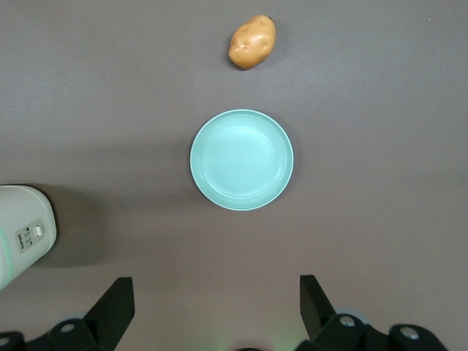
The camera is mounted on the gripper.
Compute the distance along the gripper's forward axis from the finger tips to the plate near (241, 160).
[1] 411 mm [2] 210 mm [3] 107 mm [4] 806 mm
1
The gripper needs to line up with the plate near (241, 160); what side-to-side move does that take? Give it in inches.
right 0.6 in
